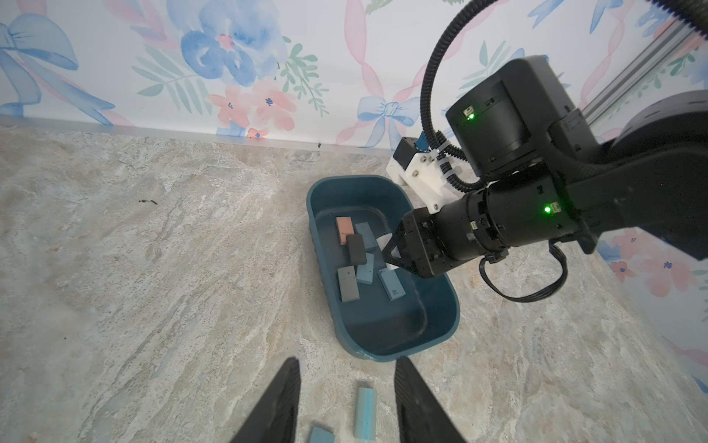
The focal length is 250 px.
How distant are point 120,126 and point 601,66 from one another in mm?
947

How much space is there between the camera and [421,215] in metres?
0.249

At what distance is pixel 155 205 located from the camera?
348 mm

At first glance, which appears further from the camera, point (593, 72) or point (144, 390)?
point (593, 72)

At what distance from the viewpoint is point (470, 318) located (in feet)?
1.256

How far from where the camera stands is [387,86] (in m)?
0.471

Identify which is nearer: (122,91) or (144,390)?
(144,390)

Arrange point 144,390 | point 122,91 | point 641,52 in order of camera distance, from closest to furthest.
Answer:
point 144,390 < point 122,91 < point 641,52

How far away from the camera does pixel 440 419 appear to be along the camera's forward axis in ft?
0.210

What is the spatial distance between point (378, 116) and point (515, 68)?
37.5 cm

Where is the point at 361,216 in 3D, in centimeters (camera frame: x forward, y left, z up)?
(42.8, -2.1, 1.3)

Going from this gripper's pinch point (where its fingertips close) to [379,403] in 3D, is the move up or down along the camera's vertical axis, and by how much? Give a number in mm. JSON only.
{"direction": "down", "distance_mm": 144}

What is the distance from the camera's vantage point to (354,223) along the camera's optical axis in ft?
1.366

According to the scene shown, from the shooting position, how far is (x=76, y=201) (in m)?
0.324

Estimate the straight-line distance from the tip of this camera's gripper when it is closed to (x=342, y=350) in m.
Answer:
0.236

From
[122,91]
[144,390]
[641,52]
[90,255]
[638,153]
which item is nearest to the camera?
[638,153]

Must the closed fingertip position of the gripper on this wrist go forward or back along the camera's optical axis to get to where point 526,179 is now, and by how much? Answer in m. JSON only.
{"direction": "forward", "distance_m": 0.090}

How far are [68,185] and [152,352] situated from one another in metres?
0.254

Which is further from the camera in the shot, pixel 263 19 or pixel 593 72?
pixel 593 72

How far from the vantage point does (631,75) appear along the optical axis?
53.4 centimetres

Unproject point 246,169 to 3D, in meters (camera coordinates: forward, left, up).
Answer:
(0.423, 0.174, 0.088)

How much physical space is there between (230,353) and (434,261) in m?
0.241

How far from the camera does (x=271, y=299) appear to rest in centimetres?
32.0

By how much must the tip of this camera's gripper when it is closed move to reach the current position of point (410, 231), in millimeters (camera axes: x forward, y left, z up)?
(156, -62, 44)

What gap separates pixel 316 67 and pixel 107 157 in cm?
34.6

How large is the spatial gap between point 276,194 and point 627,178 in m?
0.389

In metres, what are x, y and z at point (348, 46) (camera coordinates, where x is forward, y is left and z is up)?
(0.405, 0.001, 0.273)
